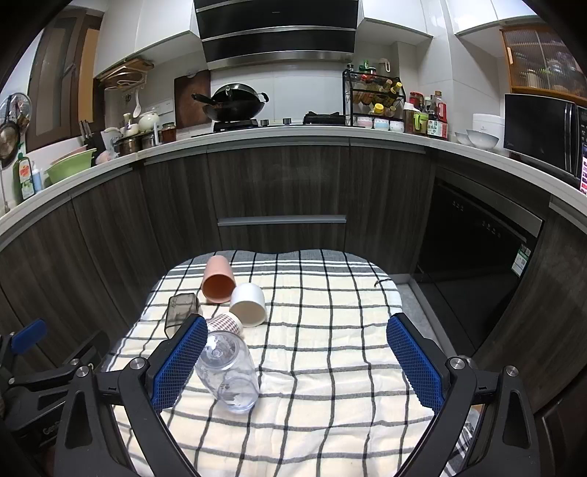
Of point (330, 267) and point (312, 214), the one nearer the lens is point (330, 267).
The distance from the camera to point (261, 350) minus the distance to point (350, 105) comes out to -68.4 centimetres.
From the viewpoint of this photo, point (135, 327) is 38.1 centimetres away.
